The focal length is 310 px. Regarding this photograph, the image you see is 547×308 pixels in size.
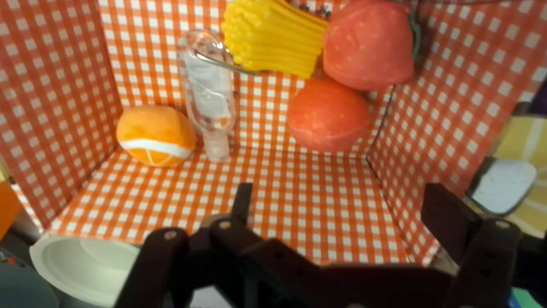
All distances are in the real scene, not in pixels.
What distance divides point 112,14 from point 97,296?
358 mm

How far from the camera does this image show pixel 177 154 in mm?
236

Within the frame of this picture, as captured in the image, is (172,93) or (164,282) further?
(172,93)

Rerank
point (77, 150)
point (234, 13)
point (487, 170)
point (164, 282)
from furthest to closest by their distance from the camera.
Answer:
1. point (77, 150)
2. point (234, 13)
3. point (487, 170)
4. point (164, 282)

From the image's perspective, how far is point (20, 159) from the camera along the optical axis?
0.598ft

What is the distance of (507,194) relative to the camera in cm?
15.5

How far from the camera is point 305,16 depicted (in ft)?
0.62

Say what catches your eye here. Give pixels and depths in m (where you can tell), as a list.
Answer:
- pink-red strawberry (367, 44): 0.168 m
- orange plush (156, 136): 0.223 m
- rounded red-orange toy (328, 115): 0.200 m
- clear bottle (209, 94)

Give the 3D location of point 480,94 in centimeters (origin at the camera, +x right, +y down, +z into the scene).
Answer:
(10.1, -3.0, 15.3)

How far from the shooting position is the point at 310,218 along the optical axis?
23.0 centimetres

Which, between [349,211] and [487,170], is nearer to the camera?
[487,170]

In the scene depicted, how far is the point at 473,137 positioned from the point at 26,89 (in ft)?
0.80

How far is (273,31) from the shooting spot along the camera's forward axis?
19.0 centimetres

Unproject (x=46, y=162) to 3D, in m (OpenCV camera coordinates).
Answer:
(-0.145, 0.005, 0.200)

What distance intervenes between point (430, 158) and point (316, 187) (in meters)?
0.09

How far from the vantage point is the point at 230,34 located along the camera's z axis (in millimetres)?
196

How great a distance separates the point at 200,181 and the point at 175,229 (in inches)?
5.33

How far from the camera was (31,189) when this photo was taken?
0.629 ft
